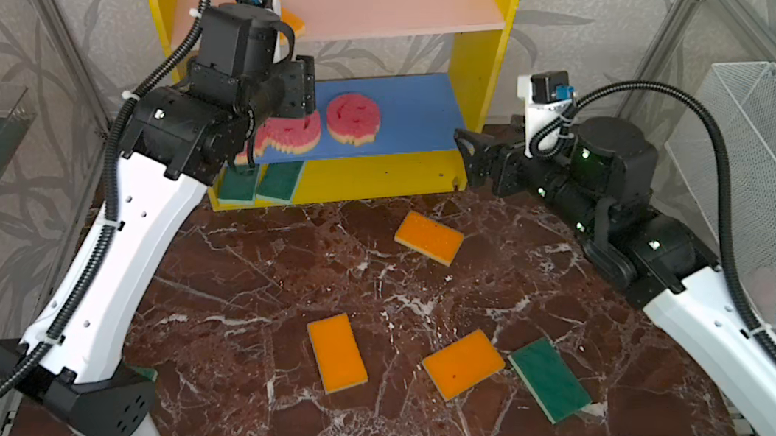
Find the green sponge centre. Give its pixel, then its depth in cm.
(278, 185), 109.5 cm
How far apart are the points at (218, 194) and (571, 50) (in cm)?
79.1
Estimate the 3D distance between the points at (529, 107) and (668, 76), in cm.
71.6
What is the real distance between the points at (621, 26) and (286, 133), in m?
0.71
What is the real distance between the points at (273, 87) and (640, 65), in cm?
94.2
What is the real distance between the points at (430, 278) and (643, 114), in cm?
64.1
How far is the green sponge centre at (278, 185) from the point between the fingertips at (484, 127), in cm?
50.8
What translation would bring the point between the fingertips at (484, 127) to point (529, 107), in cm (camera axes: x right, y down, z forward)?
2.0, -1.3, -10.9
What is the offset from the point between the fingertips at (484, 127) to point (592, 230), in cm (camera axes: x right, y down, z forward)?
6.5, 11.6, -16.1
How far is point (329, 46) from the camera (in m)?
1.13
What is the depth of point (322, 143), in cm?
101.1
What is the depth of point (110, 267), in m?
0.43
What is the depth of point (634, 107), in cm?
121.1
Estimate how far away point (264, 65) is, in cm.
49.9
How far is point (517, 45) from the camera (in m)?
1.13
